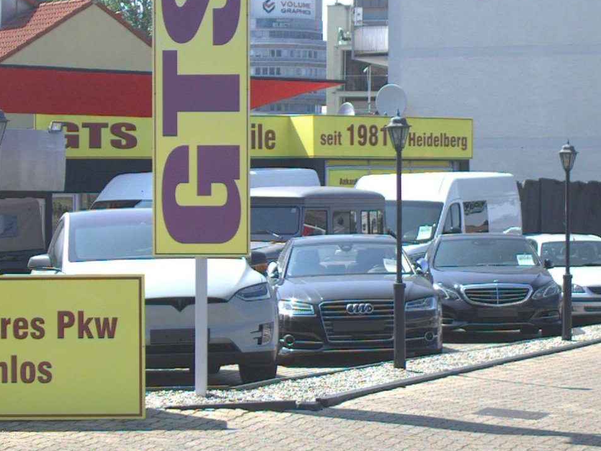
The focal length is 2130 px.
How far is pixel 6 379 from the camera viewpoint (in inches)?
607

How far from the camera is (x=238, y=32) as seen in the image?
53.0ft

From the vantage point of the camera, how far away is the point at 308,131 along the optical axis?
164ft

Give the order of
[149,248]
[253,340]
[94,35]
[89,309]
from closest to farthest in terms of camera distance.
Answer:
[89,309] → [253,340] → [149,248] → [94,35]

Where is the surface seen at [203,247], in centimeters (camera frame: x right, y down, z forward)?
(-74, 17, 1623)

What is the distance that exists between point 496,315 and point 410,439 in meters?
13.6

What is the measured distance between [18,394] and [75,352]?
20.5 inches

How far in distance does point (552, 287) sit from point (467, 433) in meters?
13.2

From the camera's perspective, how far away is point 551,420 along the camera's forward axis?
1551 centimetres

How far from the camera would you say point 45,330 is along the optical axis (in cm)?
1541

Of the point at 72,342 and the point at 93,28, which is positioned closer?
the point at 72,342

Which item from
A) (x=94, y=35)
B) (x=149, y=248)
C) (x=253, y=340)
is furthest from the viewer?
(x=94, y=35)

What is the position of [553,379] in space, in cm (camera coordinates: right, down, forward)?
(222, 134, 1877)

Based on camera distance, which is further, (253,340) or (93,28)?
(93,28)

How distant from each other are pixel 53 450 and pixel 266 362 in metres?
4.36

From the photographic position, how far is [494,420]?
15.4 m

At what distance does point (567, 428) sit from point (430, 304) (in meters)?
7.76

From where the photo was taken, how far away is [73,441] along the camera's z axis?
14.6m

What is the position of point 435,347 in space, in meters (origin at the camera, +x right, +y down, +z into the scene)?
(1.45, 1.30, 23.04)

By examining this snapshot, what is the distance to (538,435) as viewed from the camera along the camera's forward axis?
14797mm

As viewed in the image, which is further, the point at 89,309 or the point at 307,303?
the point at 307,303

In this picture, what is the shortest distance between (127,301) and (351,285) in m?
8.13

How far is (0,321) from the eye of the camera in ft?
50.6
